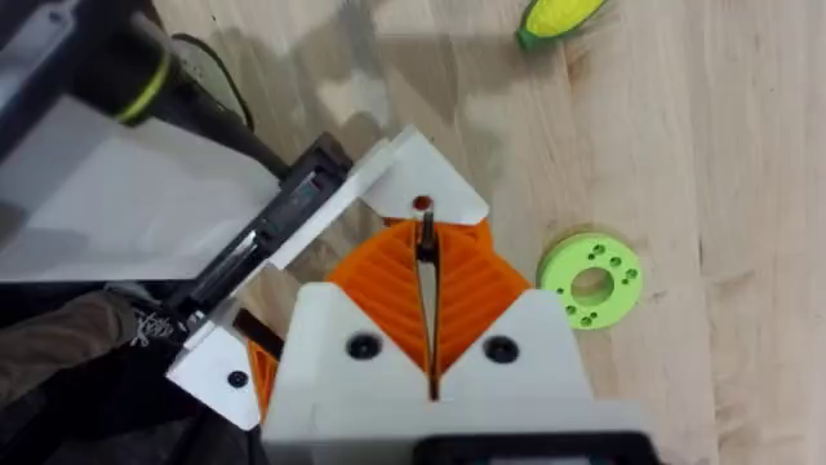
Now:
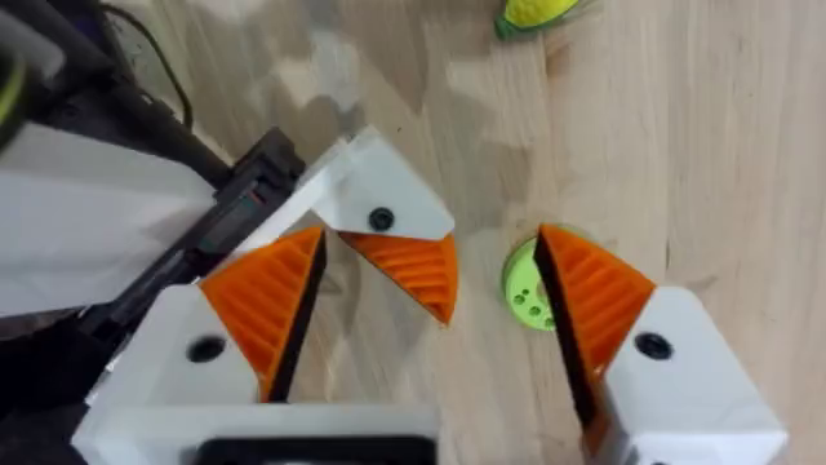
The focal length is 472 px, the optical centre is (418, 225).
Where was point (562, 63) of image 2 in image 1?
[583, 70]
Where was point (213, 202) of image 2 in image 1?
[278, 190]
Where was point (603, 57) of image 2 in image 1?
[622, 62]
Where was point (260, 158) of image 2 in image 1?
[317, 150]
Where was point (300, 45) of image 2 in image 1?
[341, 69]
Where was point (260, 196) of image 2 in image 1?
[317, 185]
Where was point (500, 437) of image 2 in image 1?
hidden
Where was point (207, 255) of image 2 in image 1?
[273, 237]
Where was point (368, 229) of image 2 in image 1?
[411, 215]
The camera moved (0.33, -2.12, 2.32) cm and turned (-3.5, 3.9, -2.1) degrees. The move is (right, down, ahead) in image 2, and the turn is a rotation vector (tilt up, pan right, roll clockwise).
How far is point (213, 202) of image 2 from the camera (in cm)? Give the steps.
Match in image 1: (278, 190)
Lens distortion: small
Without the rotation = (278, 190) rotated by (3.5, -3.9, 2.1) degrees = (243, 154)
Parallax in y = 154 - 202 = -48 px
Pixels from centre = 154 - 225 = -71 px
Depth = (focal length · move down - pixels from centre · move ahead) / parallax = (472 · (-2.12) - (-71) · 2.32) / (-48) = (-1000.64 - (-164.72)) / (-48) = -835.92 / (-48) = 17.4 cm
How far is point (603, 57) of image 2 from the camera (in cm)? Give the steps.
Match in image 1: (622, 62)
Lens distortion: small
Without the rotation = (622, 62) rotated by (3.5, -3.9, 2.1) degrees = (595, 41)
Parallax in y = 41 - 57 = -16 px
Pixels from centre = 41 - 225 = -184 px
Depth = (focal length · move down - pixels from centre · move ahead) / parallax = (472 · (-2.12) - (-184) · 2.32) / (-16) = (-1000.64 - (-426.88)) / (-16) = -573.76 / (-16) = 35.9 cm
